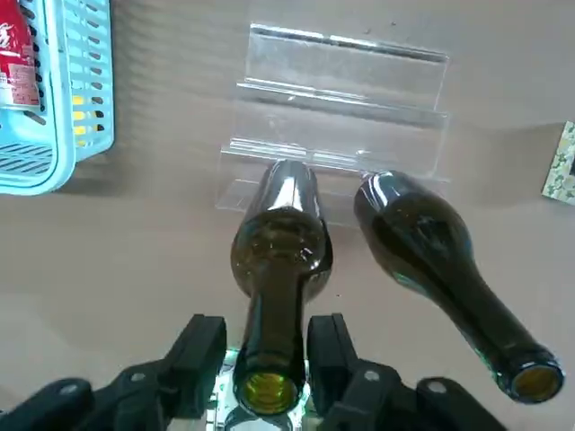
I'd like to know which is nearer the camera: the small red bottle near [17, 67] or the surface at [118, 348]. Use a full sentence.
The small red bottle near [17, 67] and the surface at [118, 348] differ in depth, and the closer of them is the small red bottle near [17, 67].

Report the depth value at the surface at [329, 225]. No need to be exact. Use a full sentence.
The surface at [329, 225] lies at roughly 60 cm from the camera.

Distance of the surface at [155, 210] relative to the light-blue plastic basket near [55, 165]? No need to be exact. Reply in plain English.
Straight-line distance, the light-blue plastic basket near [55, 165] to the surface at [155, 210]: 21 cm.

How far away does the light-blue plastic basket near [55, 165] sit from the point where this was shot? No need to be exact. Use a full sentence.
As far as I can tell, the light-blue plastic basket near [55, 165] is 40 cm from the camera.

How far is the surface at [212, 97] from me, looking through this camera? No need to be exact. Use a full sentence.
The surface at [212, 97] appears at a camera distance of 54 cm.

